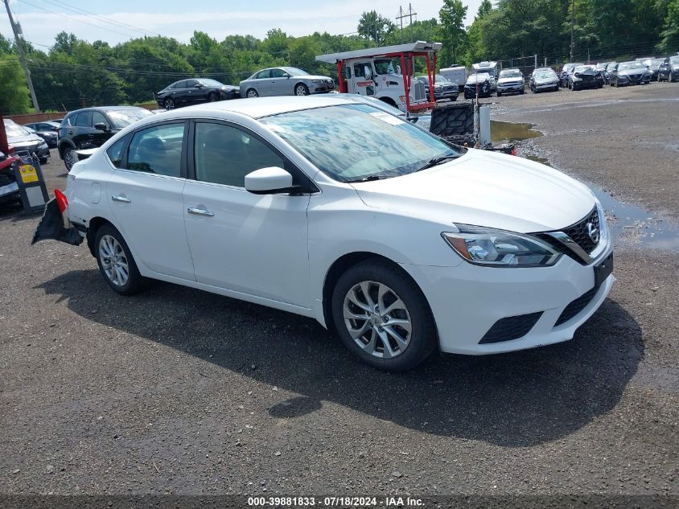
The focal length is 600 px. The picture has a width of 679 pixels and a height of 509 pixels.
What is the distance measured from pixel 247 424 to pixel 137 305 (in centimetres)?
257

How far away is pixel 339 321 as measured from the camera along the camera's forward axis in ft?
13.4

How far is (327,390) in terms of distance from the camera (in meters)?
3.87

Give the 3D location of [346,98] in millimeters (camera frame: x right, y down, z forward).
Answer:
(62, -1419, 5465)

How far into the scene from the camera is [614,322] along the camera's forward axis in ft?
14.3

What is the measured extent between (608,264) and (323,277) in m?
1.85

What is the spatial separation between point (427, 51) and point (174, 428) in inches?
902

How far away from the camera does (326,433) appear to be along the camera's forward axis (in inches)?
135

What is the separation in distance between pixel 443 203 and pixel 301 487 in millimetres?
1820

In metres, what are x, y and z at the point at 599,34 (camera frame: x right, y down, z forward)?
(29.98, -25.30, 69.23)

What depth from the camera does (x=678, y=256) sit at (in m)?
5.59

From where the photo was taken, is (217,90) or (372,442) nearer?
(372,442)

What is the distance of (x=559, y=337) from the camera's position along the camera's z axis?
353 centimetres

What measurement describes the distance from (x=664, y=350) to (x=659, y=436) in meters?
0.99

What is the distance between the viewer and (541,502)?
2722 millimetres

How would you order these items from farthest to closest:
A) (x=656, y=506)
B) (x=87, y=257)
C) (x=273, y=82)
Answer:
(x=273, y=82) → (x=87, y=257) → (x=656, y=506)

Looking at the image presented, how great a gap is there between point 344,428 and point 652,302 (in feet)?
8.94

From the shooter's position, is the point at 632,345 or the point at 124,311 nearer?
the point at 632,345

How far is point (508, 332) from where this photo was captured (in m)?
3.49

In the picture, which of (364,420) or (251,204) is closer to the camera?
(364,420)

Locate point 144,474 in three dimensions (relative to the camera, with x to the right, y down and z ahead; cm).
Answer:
(-106, 119, 325)

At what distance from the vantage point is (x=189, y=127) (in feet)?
16.2

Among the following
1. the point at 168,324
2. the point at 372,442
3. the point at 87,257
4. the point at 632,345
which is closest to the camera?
the point at 372,442
